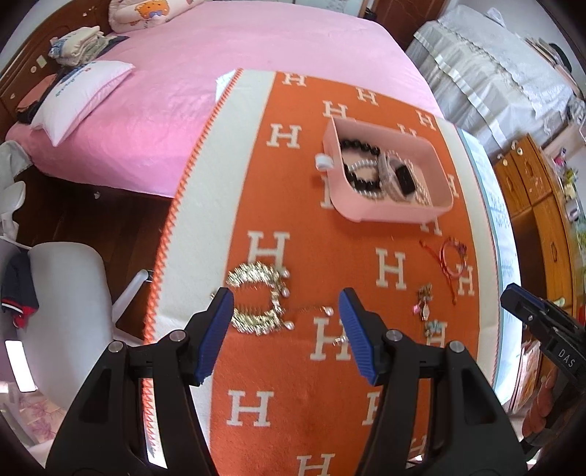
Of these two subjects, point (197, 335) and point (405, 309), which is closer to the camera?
point (197, 335)

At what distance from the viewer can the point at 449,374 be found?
0.162 feet

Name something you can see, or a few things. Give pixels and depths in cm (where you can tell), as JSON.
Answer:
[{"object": "pink bed", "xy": [190, 92], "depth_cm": 51.4}, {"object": "tray", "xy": [374, 216], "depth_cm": 25.9}, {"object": "gold necklace", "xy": [256, 297]}]

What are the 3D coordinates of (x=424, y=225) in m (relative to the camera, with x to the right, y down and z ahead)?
(0.197, -0.007, 0.283)

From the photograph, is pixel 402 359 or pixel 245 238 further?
pixel 245 238

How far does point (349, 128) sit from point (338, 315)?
0.799 feet

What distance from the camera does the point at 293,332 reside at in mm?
213

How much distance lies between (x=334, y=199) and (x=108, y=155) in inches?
25.37

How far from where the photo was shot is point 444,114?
1150 millimetres

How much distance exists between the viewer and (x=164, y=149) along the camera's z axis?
0.48 meters

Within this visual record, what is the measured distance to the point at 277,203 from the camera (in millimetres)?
265

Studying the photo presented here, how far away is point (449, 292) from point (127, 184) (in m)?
0.89

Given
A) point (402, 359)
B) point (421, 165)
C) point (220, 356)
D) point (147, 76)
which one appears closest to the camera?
point (402, 359)

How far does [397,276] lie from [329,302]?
0.308 feet

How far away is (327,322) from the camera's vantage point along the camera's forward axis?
0.22 meters

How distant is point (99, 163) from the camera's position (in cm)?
49.6

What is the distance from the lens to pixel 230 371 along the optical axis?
0.19 metres

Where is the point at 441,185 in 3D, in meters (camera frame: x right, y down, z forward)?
(0.230, -0.067, 0.276)
